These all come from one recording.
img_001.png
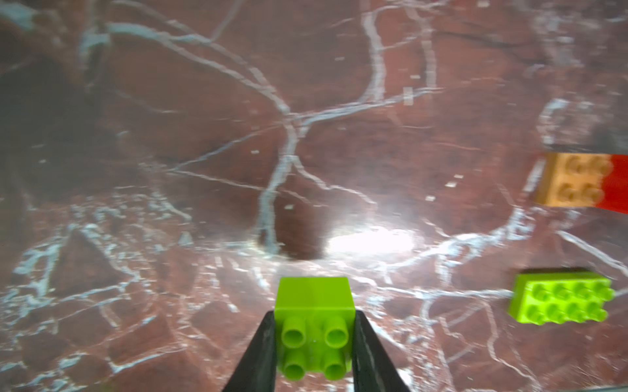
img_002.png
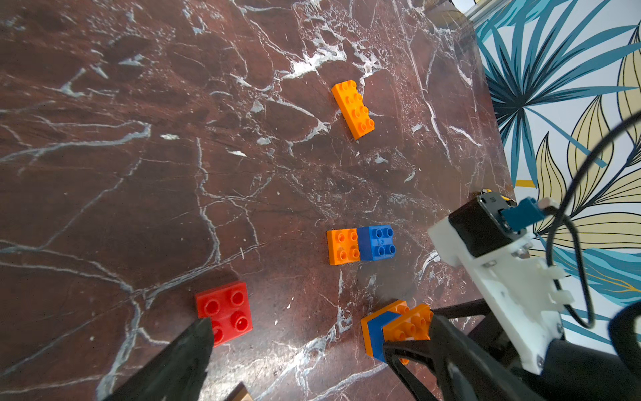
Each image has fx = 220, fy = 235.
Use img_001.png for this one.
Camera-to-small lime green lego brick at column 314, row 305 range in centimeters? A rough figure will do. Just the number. 9
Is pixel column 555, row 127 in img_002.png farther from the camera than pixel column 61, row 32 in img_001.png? Yes.
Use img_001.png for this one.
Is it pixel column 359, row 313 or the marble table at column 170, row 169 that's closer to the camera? pixel column 359, row 313
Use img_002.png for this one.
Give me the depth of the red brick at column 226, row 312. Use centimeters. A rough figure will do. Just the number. 15
